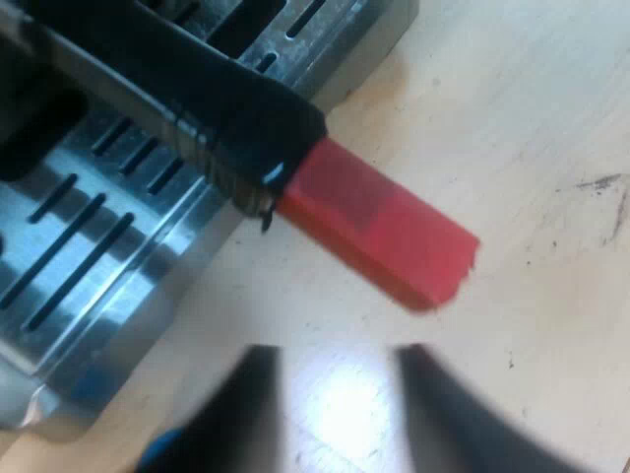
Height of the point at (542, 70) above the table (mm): 0
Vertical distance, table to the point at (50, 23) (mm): 184
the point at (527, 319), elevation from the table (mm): 0
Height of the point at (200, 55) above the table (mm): 194
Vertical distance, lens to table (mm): 322
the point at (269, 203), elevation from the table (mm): 191
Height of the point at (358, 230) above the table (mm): 191
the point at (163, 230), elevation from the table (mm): 56
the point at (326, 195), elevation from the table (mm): 192
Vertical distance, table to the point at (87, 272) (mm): 56
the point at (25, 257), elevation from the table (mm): 57
